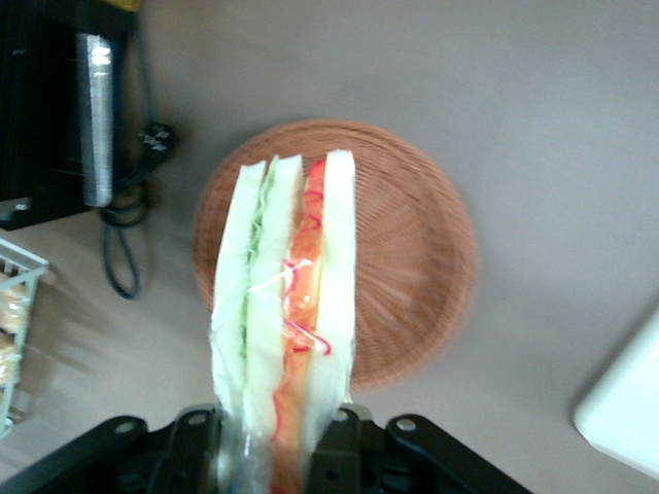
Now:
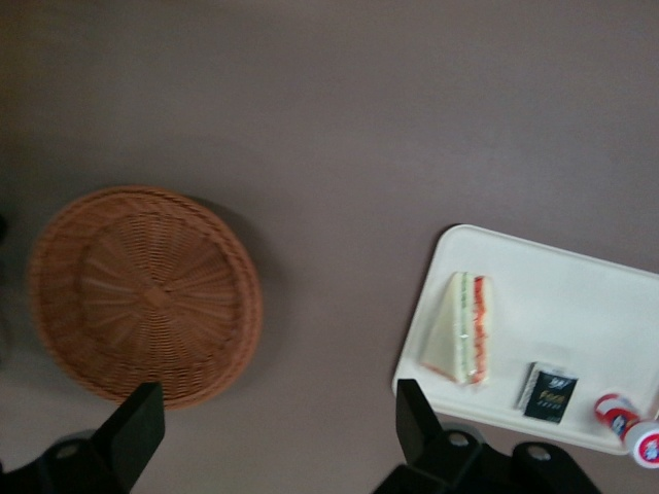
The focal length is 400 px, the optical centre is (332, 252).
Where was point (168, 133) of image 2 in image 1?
[394, 61]
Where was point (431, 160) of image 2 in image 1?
out of view
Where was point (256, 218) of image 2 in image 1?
[474, 188]
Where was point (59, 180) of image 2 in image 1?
[246, 98]
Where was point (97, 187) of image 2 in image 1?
[289, 115]
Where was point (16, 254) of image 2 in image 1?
[179, 177]
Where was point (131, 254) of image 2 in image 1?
hidden
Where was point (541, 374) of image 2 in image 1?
out of view
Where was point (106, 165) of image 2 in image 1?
[307, 89]
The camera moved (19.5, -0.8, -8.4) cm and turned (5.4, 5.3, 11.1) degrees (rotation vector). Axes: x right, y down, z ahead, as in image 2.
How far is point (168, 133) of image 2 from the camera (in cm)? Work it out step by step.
In image 1: (394, 61)
Lens distortion: small
Corrected for the turn = (394, 61) rotated by (-5.4, -5.3, -11.1) degrees = (323, 102)
Parallax in x = 323 - 168 = 155 px
Pixels from centre = 323 - 332 = -9 px
Depth = (focal length × move right - pixels from centre × move ahead) / parallax = (400 × 19.5 - (-9) × (-8.4)) / 155 = (7800 - 75.6) / 155 = 7724.4 / 155 = 49.8 cm
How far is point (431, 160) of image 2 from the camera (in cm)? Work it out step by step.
In image 1: out of view, so can't triangulate
Estimated depth ≈ 49.6 cm
